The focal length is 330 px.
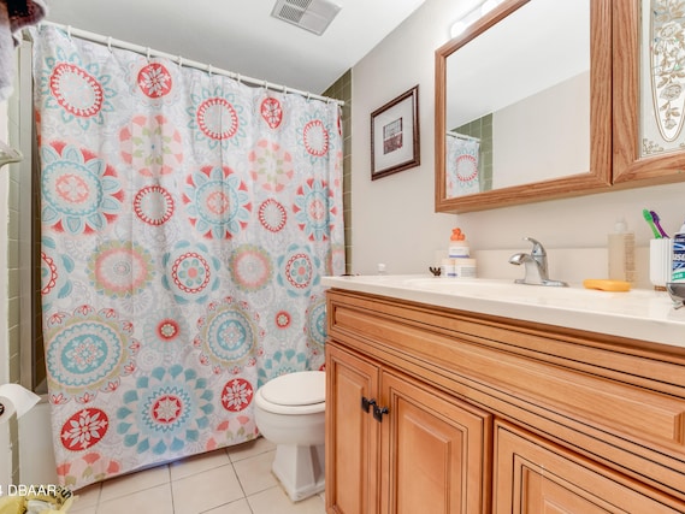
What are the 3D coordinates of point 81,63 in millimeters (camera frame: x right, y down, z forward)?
(-1099, -816, 1376)

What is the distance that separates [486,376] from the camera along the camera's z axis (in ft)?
2.03

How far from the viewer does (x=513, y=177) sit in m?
1.07

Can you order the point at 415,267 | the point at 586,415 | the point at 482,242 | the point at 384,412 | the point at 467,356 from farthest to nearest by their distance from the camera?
the point at 415,267, the point at 482,242, the point at 384,412, the point at 467,356, the point at 586,415

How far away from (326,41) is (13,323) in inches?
73.3

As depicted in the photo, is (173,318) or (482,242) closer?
(482,242)

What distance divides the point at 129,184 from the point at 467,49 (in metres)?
1.53

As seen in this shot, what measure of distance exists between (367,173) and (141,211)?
116cm

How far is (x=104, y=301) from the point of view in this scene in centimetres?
142

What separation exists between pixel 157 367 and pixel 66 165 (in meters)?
0.96

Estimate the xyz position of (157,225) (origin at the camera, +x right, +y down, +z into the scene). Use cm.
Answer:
(-87, -15, 153)

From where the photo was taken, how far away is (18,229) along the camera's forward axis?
4.35 feet

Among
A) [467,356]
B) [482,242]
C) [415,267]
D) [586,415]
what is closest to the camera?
[586,415]

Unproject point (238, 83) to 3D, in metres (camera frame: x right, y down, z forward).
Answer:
(-0.54, -0.90, 1.70)

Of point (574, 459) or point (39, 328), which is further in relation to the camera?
point (39, 328)

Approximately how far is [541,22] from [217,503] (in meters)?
2.09

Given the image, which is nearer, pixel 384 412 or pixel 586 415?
pixel 586 415

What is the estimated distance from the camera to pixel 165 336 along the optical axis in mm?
1549

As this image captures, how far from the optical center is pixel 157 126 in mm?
1527

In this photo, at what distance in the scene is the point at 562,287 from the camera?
0.91 metres

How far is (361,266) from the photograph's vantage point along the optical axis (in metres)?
1.92

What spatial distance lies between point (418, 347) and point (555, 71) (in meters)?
0.91

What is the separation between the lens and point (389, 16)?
5.03ft
